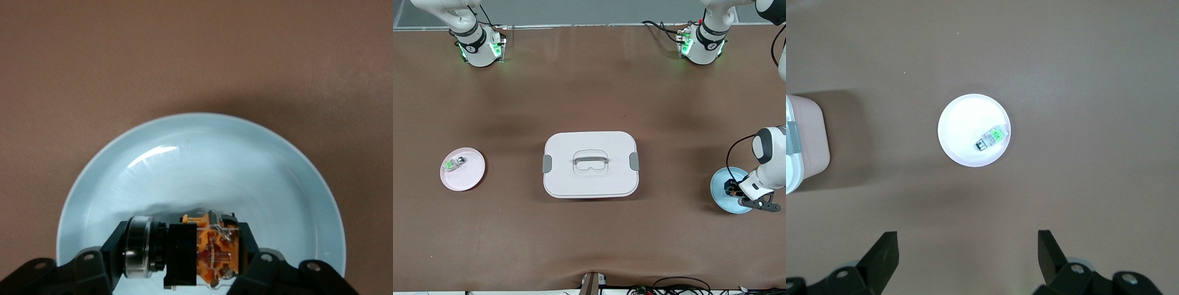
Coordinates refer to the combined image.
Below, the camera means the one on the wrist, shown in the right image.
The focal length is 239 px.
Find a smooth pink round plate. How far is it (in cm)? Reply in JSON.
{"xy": [973, 129], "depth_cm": 61.1}
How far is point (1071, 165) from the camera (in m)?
0.626
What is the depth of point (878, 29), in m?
0.592
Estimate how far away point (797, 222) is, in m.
0.654
